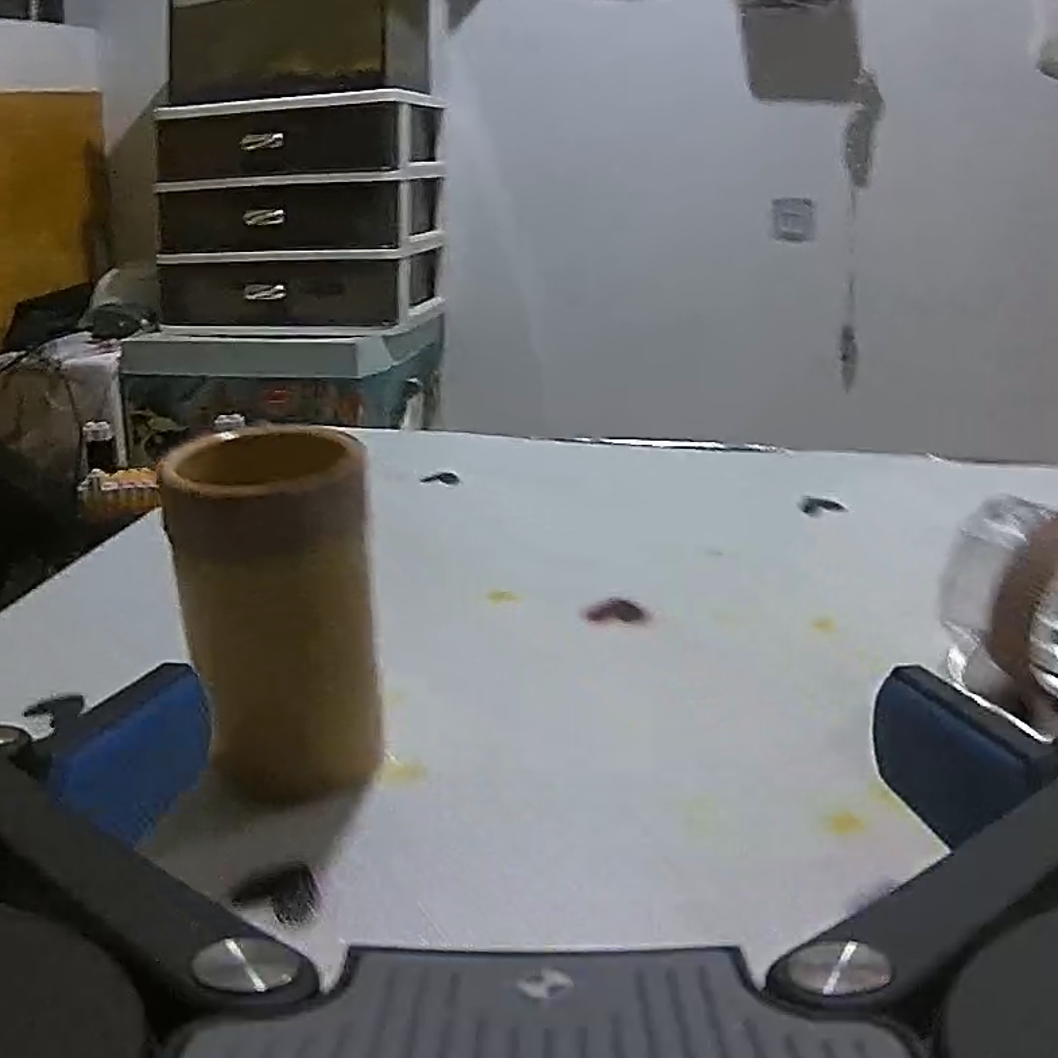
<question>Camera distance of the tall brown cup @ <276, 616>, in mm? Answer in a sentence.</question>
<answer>Measured from the camera, the tall brown cup @ <276, 616> is 313 mm away.</answer>
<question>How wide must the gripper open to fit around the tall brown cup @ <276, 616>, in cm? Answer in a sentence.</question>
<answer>To fit around the tall brown cup @ <276, 616>, the fingers should spread 6.5 cm.</answer>
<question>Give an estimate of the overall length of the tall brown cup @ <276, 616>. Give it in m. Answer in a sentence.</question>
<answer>The longest visible dimension of the tall brown cup @ <276, 616> is 0.137 m.</answer>
